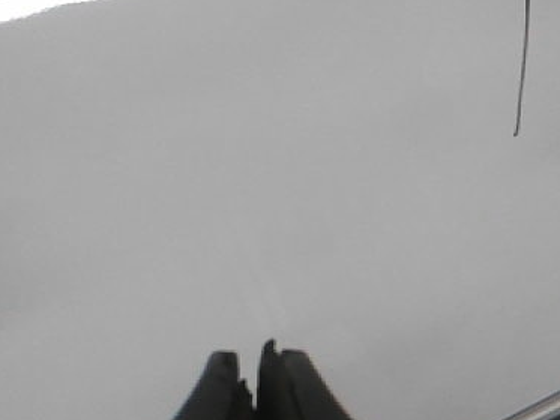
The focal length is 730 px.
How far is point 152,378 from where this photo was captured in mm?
400

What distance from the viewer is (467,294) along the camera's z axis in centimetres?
47.6

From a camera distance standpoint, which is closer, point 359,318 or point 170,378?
point 170,378

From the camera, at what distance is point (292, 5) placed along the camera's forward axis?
39.1 centimetres

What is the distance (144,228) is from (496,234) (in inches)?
8.98

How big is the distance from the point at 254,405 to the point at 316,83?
29.6 cm

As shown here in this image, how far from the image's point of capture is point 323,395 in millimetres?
105

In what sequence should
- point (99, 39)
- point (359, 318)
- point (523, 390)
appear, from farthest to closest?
point (523, 390)
point (359, 318)
point (99, 39)

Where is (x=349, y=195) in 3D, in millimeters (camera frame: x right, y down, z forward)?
(40, -8, 427)

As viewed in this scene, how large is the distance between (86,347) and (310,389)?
29.8 centimetres

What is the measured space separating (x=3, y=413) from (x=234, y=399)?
305mm

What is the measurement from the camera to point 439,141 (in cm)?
44.4

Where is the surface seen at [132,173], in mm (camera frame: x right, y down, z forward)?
(-75, -19, 374)

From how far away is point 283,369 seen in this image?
113 mm

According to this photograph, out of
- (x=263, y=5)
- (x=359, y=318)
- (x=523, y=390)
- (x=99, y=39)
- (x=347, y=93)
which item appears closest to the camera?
(x=99, y=39)

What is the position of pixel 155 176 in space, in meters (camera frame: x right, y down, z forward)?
(-0.064, -0.017, 0.380)

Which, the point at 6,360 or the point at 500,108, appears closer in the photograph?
the point at 6,360

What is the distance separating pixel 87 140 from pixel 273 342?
6.22 inches

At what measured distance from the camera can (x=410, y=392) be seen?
47.3 centimetres

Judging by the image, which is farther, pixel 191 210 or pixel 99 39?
pixel 191 210

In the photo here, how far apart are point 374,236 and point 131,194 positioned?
14.9 centimetres

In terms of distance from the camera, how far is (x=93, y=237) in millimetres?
372

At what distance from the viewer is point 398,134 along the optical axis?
1.418ft
